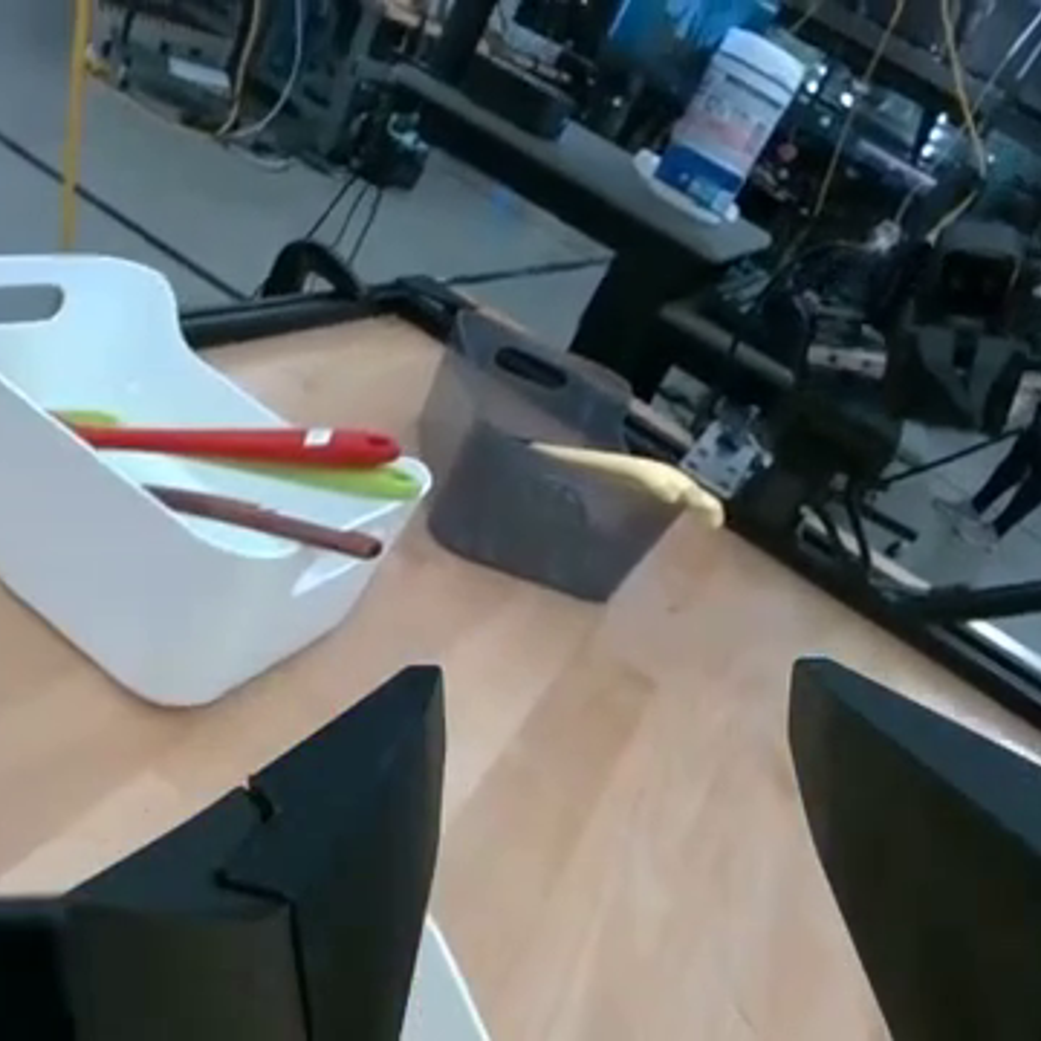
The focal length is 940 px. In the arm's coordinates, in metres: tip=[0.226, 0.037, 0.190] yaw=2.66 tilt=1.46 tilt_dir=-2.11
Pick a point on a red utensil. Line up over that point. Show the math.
Red utensil: at (241, 443)
Going straight down, the gripper lands: below the image
Error right in the image ≈ -0.074 m
Error up in the image ≈ 0.256 m
Image right, in the arm's axes = (cos(yaw), sin(yaw)) = (cos(2.66), sin(2.66)) = (-0.886, 0.463)
Image up, in the arm's axes = (-sin(yaw), cos(yaw)) = (-0.463, -0.886)
Move = error right · image right + error up · image up = -0.074 · (-0.886, 0.463) + 0.256 · (-0.463, -0.886) = (-0.053, -0.261) m
Target = tip + move = (0.226, 0.037) + (-0.053, -0.261) = (0.173, -0.224) m
Distance to move = √((-0.053)² + (-0.261)²) = 0.266 m
Lined up to begin with (within 0.02 m)? 0.266 ≥ 0.02, so no
